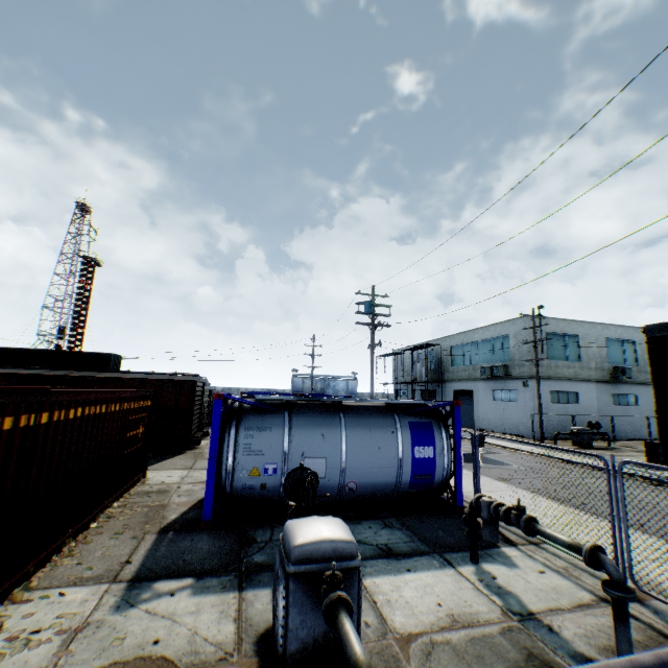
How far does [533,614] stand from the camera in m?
4.97

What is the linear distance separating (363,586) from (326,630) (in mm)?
1838

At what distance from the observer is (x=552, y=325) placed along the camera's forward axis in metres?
28.0

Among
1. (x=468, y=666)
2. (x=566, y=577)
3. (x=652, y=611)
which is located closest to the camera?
(x=468, y=666)

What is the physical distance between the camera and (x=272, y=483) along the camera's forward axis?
8297 millimetres

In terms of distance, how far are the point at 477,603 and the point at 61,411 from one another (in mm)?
7663

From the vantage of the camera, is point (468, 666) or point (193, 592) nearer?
point (468, 666)

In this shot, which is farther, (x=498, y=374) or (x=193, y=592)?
(x=498, y=374)

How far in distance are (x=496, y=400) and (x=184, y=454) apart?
86.6ft

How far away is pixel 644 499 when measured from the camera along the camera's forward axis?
39.0ft

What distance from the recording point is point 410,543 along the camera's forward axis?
7.21 meters

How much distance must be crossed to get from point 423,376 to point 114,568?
34786 millimetres

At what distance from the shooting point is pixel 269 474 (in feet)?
27.1

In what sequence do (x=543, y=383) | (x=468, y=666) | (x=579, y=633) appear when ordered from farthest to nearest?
(x=543, y=383)
(x=579, y=633)
(x=468, y=666)

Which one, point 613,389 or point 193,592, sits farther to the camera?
point 613,389

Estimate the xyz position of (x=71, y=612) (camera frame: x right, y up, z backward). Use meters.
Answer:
(-3.65, -3.87, -4.64)

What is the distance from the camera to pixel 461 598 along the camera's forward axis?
208 inches

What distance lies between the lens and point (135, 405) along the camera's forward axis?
995 centimetres

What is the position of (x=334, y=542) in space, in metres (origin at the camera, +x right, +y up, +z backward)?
(0.01, -2.58, -4.14)

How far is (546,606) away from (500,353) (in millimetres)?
27873

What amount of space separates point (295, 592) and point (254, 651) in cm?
100

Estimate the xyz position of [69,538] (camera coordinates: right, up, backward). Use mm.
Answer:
(-5171, -3988, -6527)

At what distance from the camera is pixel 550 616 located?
194 inches
